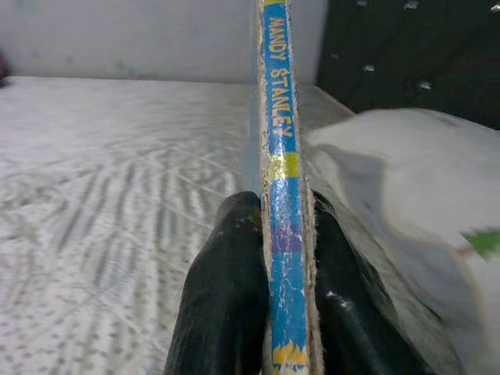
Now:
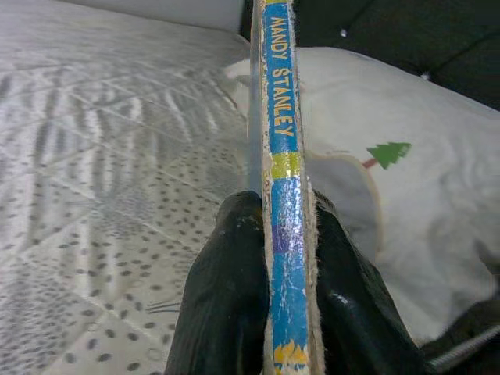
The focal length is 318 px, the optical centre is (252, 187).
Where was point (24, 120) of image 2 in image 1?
[144, 208]
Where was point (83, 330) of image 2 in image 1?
out of view
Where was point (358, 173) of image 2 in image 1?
[453, 262]
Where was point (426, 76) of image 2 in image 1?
out of view
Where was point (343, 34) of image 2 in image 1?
[426, 87]
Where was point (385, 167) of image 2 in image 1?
[483, 256]
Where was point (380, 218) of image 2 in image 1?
[483, 317]
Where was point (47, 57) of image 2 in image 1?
[156, 141]
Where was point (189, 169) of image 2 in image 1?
hidden
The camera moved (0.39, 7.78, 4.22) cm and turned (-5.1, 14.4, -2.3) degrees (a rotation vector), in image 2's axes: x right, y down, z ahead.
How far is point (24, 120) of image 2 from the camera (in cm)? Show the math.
Same point in image 1: (144, 208)
Lens distortion: small
With the camera's turn undone = (144, 208) rotated by (5.1, -14.4, 2.3) degrees = (44, 174)
Shift in y = 174 - 120 = 54 px
Pixels from centre = 174 - 187 = -13 px
Depth = (focal length × move down - pixels from centre × move ahead) / shift = (318 × 7.78 - (-13) × 4.22) / 54 = (2474.04 - (-54.86)) / 54 = 2528.9 / 54 = 46.8 cm
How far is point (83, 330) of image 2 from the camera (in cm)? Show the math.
Same point in image 1: out of view, so can't triangulate
Depth ≈ 24.7 cm
